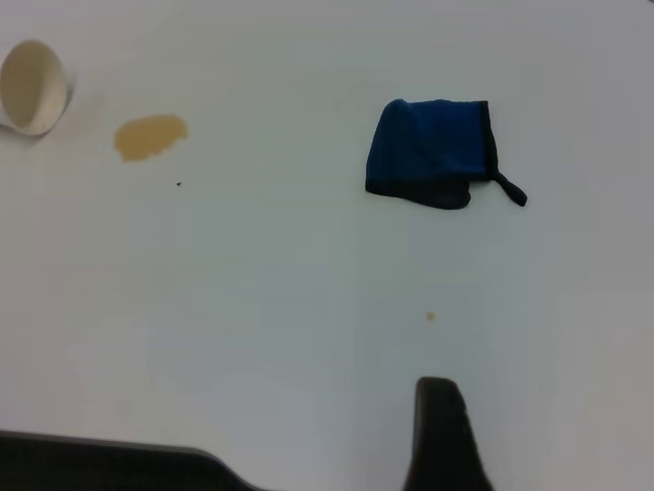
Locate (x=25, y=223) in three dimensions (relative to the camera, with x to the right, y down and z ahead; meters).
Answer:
(-0.268, -0.025, 0.566)

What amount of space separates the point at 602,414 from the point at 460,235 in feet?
0.603

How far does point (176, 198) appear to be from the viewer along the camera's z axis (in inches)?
22.91

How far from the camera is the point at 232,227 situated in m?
0.564

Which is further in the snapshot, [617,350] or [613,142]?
[613,142]

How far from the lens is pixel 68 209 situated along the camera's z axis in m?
0.575

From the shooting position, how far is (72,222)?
0.566 meters

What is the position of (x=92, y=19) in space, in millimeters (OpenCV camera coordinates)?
(-263, -266, 722)

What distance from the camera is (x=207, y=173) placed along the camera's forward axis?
0.598m

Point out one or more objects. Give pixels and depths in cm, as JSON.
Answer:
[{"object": "rag", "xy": [428, 152], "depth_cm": 59.9}, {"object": "cup", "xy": [33, 88], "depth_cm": 63.5}, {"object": "stain", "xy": [150, 135], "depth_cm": 62.5}]

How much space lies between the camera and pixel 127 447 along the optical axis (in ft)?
1.504

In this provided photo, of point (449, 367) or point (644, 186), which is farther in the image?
point (644, 186)

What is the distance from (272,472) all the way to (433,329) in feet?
0.555

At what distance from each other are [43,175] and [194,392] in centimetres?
27.2

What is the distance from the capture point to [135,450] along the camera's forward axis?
1.501 ft

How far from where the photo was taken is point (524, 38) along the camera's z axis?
0.706m

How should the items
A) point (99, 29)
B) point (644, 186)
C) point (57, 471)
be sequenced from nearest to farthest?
point (57, 471) → point (644, 186) → point (99, 29)

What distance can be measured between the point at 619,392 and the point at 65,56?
0.636m
